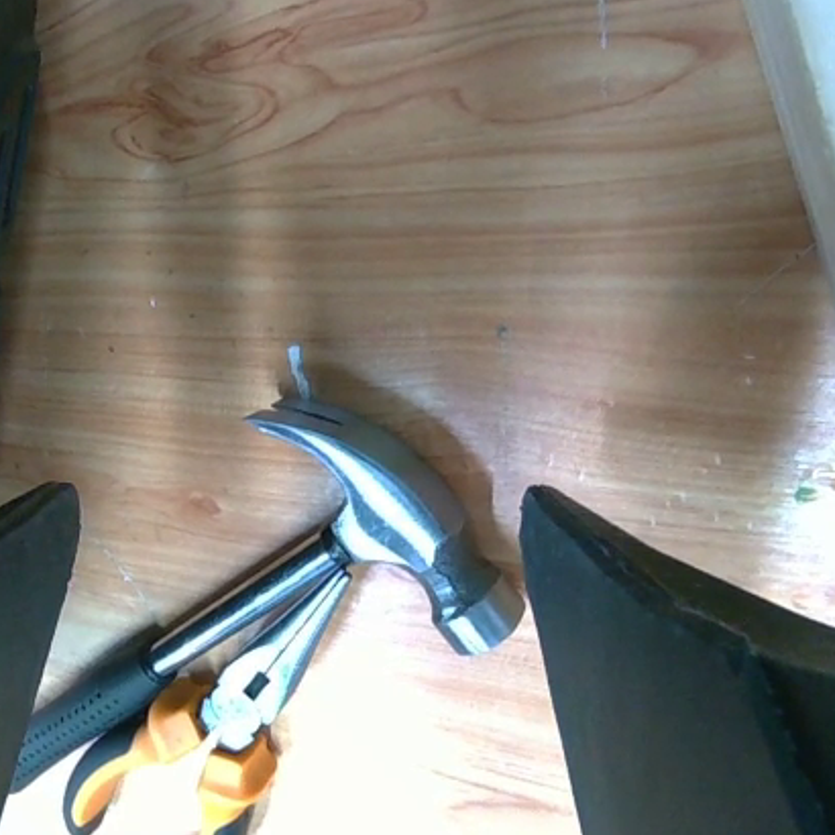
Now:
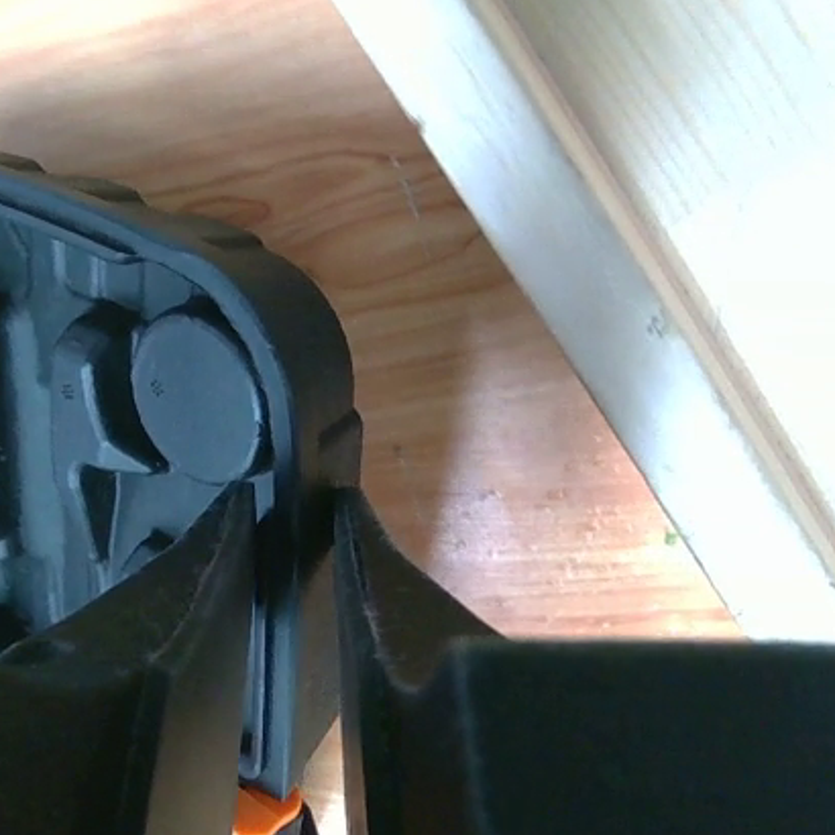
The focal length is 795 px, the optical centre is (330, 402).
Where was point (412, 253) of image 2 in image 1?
[586, 90]
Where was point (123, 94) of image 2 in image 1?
out of view
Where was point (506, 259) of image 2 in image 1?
[794, 16]
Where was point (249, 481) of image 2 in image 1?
moved
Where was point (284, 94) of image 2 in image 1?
out of view
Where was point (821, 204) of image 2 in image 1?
out of view
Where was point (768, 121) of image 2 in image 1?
out of view
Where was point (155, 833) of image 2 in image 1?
on the gripper
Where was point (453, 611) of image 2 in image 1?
on the gripper
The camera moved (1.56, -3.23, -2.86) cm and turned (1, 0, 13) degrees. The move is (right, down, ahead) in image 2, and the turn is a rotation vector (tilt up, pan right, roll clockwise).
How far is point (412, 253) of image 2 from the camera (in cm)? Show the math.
Match in image 1: (586, 90)
Lens distortion: small
With the camera's turn undone = (586, 90) rotated by (-1, 0, -13) degrees = (510, 57)
Shift in y = 57 - 253 = -196 px
Pixels from centre = 57 - 402 = -345 px
Depth = (focal length * move down - pixels from centre * move ahead) / shift = (795 * (-3.23) - (-345) * (-2.86)) / (-196) = (-2567.85 - 986.7) / (-196) = -3554.55 / (-196) = 18.1 cm
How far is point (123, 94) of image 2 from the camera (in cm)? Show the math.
Match in image 1: out of view, so can't triangulate
Depth by eye ~ 18.8 cm
